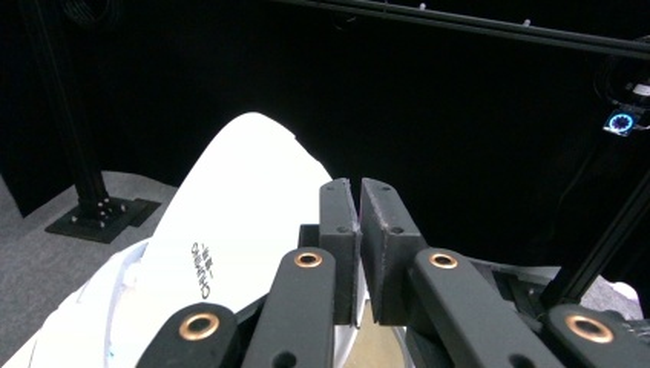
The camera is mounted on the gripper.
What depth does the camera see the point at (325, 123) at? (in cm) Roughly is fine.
121 centimetres
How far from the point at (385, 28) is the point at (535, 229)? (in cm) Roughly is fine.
95 centimetres
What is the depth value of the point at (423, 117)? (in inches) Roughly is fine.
45 inches
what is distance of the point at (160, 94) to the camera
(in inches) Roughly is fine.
50 inches
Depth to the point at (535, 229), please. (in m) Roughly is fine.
1.29 metres
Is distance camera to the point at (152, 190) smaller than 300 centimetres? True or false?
true
